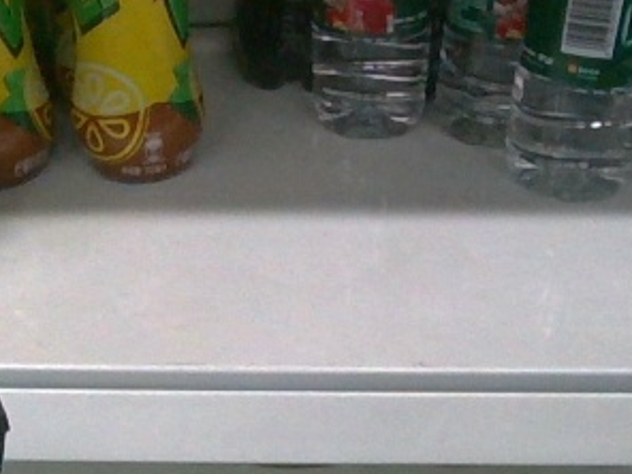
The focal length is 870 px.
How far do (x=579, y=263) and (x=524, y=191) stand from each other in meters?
0.07

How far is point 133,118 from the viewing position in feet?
1.34

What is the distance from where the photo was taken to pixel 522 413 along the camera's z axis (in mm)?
323

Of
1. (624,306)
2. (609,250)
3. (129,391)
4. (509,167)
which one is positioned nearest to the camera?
(129,391)

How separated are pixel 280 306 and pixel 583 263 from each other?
138mm

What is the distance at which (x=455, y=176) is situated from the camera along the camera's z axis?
455 mm

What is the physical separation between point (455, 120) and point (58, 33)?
220 millimetres

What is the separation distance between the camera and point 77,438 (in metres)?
0.32

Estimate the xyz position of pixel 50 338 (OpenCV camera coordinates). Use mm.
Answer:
(-104, 40, 331)

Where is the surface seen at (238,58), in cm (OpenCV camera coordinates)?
(-5.4, -12.3, 58.7)

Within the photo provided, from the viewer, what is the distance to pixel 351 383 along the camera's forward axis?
32.5cm

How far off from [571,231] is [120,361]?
8.59 inches

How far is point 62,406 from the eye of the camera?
12.34 inches

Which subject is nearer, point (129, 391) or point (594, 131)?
point (129, 391)

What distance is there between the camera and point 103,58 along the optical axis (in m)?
0.40

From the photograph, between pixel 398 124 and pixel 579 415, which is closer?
pixel 579 415

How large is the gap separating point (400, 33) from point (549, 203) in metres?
0.12

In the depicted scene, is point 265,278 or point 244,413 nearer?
point 244,413

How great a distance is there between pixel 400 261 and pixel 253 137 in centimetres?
14.2

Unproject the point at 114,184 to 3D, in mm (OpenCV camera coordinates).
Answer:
(-104, -27, 436)

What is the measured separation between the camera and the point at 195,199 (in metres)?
0.43

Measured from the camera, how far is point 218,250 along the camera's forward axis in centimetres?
38.7

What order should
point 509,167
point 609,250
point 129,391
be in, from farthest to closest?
point 509,167
point 609,250
point 129,391
